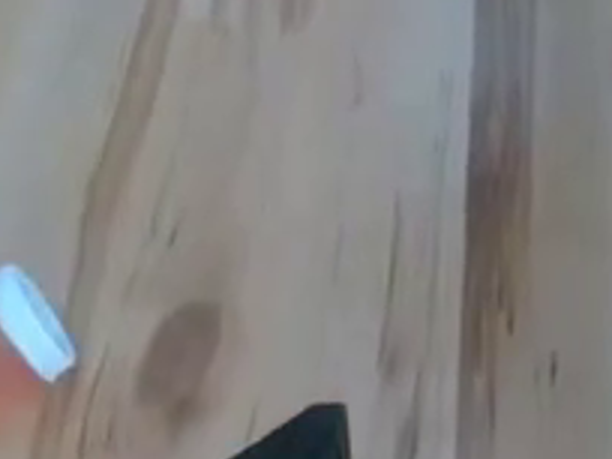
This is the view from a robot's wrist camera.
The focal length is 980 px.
Q: Distance, pixel [349, 214] to pixel [496, 49]? Report lengths in inches.
A: 2.7 inches
Q: Guess how far pixel [496, 49] is from the lens. Report lengths in inches.
A: 10.8 inches
Q: Say which is nearer to the lens: pixel [211, 79] or pixel [409, 376].
A: Pixel [409, 376]
Q: Can you tell how far pixel [349, 214] is from the camera? Report lengths in inches.
A: 9.9 inches
Q: How far from the camera would you say pixel [388, 103] is? Report lengths in inches.
A: 10.6 inches
